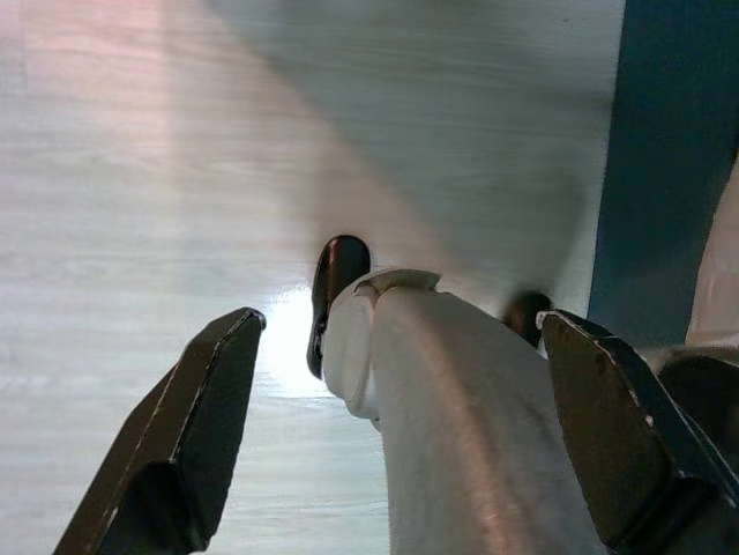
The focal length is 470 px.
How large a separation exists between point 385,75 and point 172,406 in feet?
1.924

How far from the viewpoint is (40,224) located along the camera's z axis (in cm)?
58.7

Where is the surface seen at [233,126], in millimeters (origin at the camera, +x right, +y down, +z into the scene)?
(-172, -185, 582)

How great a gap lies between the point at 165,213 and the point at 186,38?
0.701 feet

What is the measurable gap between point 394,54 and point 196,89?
249mm

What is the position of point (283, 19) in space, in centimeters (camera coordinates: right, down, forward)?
(-10.8, -31.5, 57.2)

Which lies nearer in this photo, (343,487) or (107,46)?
(107,46)

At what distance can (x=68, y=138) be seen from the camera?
567mm

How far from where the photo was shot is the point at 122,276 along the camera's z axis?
609 mm

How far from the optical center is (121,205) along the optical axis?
0.593m

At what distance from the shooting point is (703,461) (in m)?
0.067

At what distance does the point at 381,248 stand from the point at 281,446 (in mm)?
321

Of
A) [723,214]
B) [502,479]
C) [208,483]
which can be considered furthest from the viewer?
[723,214]

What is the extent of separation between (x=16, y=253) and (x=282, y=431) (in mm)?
415

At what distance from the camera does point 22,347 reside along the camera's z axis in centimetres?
60.8

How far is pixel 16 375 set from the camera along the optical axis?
2.009 feet

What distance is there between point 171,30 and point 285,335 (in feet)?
1.334

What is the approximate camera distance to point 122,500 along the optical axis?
62mm

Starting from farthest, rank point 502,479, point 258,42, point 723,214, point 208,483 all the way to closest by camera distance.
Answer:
point 258,42
point 723,214
point 502,479
point 208,483

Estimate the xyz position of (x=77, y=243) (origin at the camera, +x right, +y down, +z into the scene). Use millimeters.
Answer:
(-376, -41, 596)

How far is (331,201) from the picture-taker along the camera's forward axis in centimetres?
61.3

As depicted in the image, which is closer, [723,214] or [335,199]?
[723,214]
